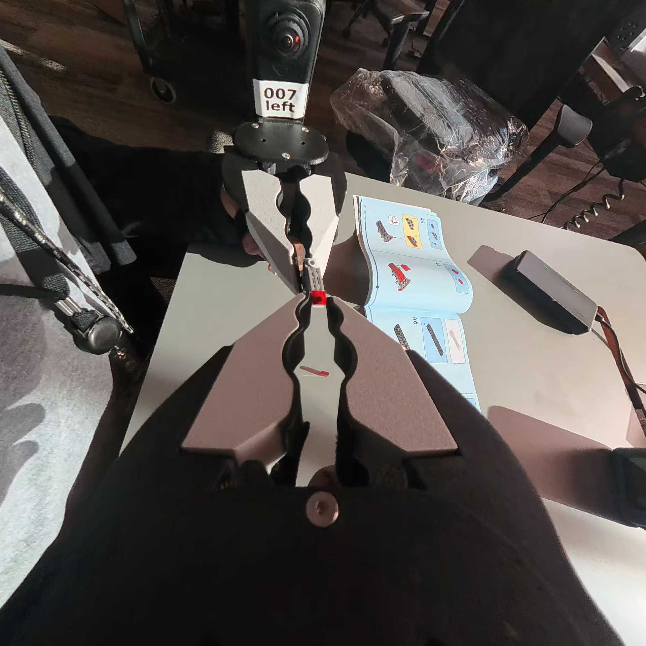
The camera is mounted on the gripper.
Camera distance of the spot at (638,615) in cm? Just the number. 25.6
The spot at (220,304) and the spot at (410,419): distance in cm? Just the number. 25.2
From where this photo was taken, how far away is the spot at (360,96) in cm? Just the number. 80.0
